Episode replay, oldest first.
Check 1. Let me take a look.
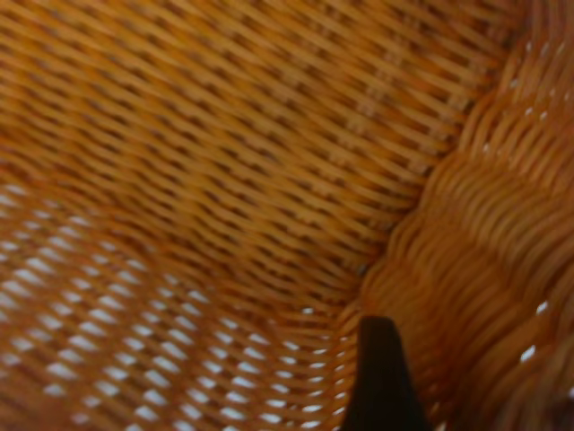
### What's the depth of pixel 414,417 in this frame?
about 3.4 in

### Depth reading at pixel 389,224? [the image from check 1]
about 6.9 in

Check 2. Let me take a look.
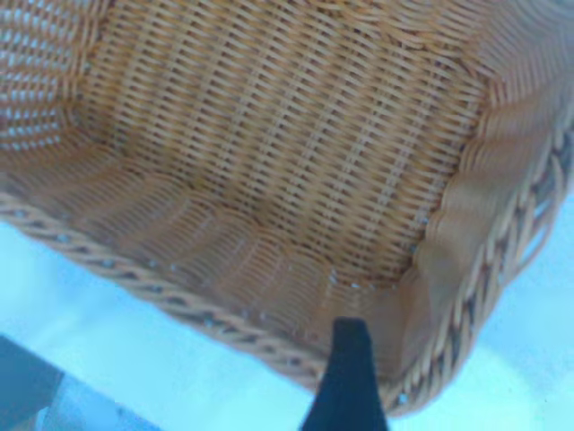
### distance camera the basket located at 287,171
about 12.0 in

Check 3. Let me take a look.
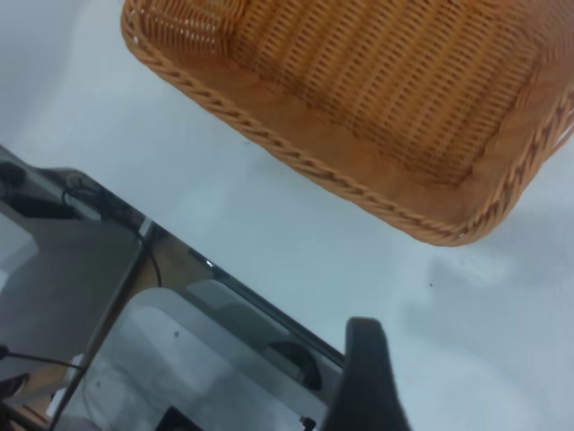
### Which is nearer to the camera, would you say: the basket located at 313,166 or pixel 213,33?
the basket located at 313,166

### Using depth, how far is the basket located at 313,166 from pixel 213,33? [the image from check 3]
about 6.3 in

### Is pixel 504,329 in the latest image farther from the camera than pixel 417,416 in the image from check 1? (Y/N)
Y

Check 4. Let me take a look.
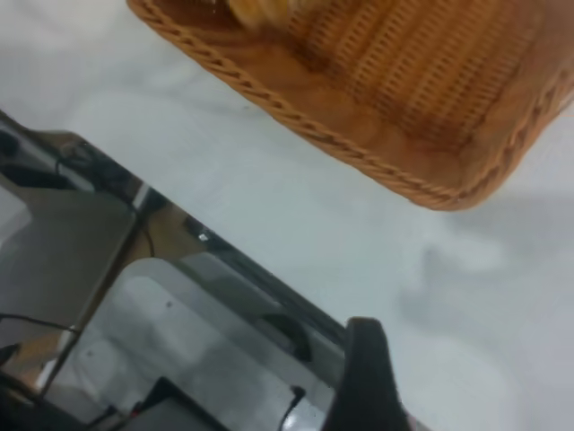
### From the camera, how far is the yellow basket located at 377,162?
about 13.3 in

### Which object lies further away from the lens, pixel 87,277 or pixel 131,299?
pixel 87,277

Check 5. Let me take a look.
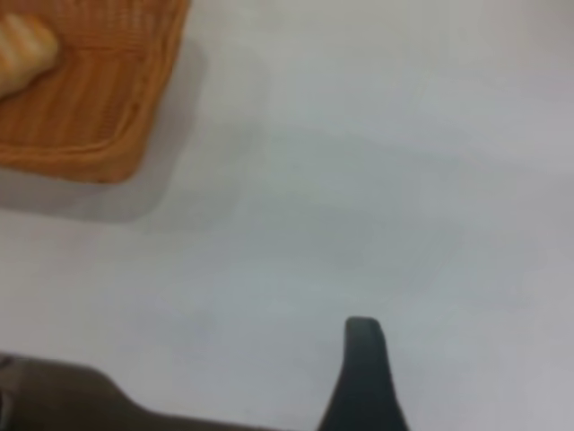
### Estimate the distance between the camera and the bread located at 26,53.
about 18.7 in

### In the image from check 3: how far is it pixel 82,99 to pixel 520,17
about 14.6 in

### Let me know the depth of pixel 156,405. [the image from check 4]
about 31.2 in

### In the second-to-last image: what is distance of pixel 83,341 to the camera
about 33.3 in

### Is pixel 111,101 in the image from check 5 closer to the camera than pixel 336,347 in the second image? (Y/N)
N

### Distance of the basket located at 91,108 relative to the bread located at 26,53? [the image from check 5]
about 2.8 in

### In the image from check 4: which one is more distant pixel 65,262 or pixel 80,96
pixel 65,262

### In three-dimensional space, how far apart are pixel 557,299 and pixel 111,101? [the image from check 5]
about 16.1 in

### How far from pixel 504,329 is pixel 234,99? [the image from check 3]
about 10.0 in

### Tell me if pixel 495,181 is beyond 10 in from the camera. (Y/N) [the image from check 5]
Y

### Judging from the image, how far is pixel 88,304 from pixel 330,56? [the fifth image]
about 12.5 in

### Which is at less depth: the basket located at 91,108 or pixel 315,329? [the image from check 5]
pixel 315,329

